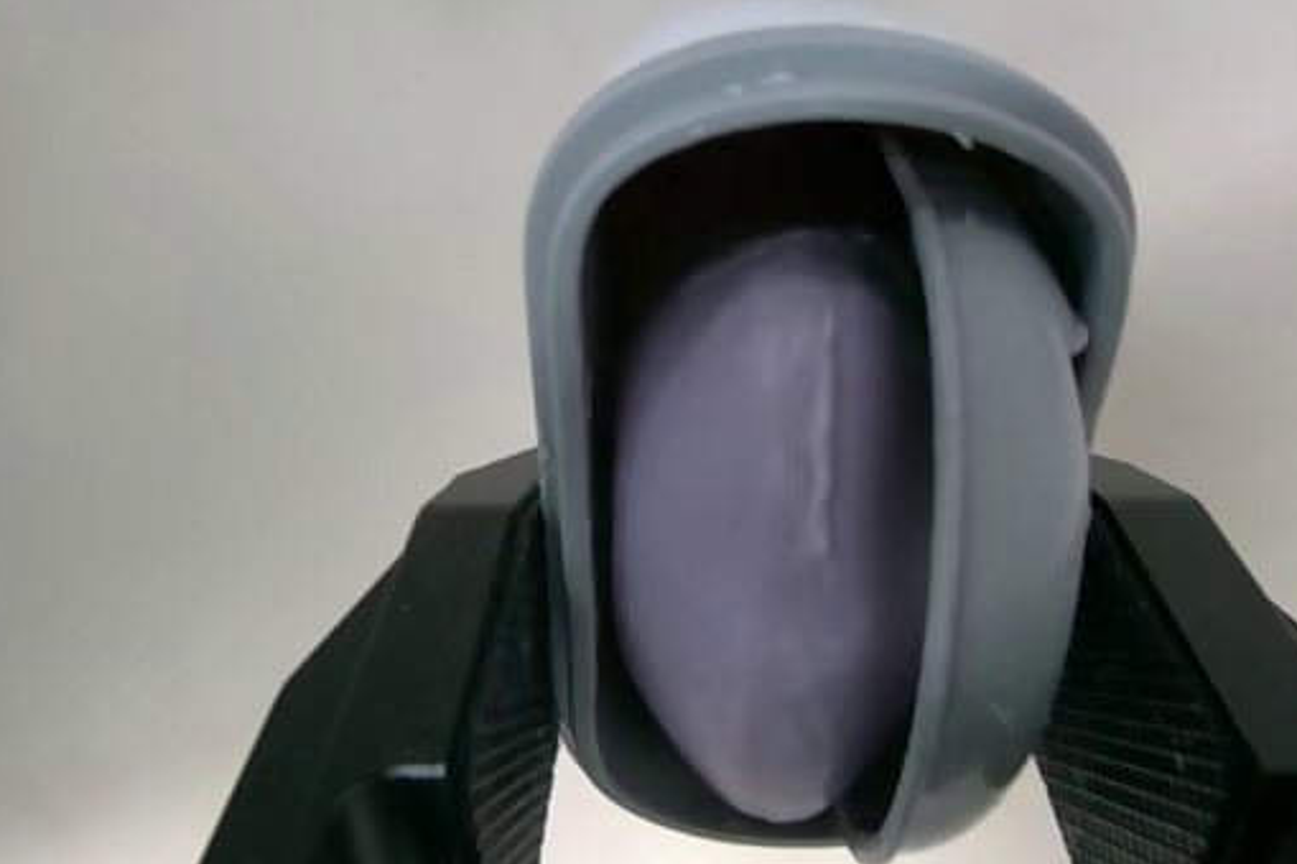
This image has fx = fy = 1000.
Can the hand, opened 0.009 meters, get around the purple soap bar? no
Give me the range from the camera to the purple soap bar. 0.060 meters from the camera.
